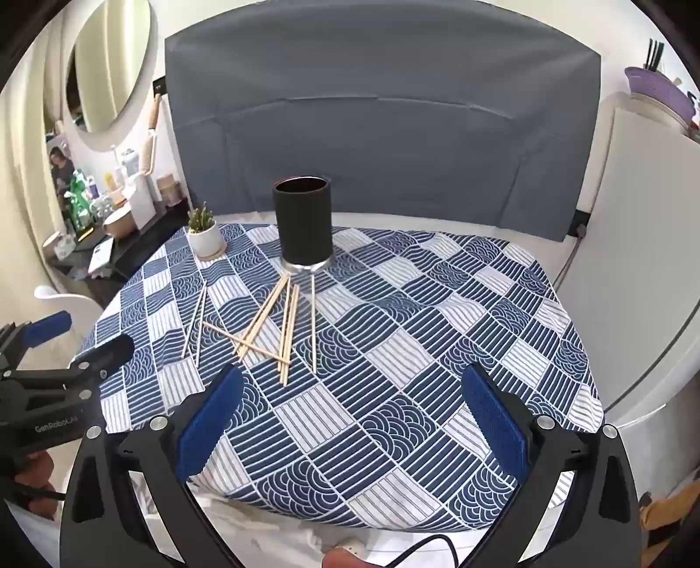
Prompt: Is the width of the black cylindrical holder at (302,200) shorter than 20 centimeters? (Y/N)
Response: Y

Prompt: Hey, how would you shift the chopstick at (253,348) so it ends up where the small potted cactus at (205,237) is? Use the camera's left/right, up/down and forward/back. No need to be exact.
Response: Left: 17 centimeters, up: 20 centimeters and forward: 15 centimeters

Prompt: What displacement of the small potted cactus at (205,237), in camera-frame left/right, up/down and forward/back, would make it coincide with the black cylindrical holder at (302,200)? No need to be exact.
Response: Right: 24 centimeters, up: 4 centimeters and back: 9 centimeters

